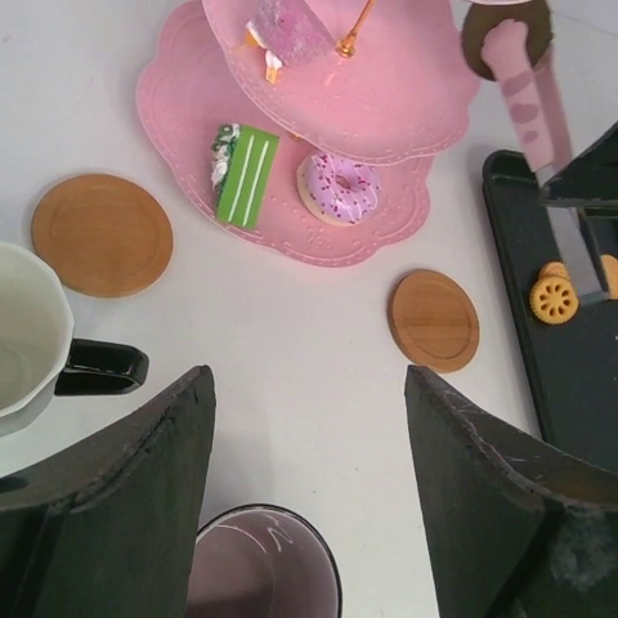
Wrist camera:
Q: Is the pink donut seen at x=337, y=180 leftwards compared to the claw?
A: nope
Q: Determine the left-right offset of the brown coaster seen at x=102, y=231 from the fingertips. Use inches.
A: left by 5.6 in
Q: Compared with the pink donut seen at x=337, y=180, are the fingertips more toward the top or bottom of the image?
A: bottom
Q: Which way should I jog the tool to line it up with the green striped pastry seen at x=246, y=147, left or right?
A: left
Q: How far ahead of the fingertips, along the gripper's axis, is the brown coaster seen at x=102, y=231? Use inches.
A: 7.8 in
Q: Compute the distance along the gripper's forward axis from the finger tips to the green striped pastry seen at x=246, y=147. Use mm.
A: 259 mm
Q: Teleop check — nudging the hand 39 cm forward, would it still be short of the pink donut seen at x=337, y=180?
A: nope
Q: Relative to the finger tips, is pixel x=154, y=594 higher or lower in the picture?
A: lower
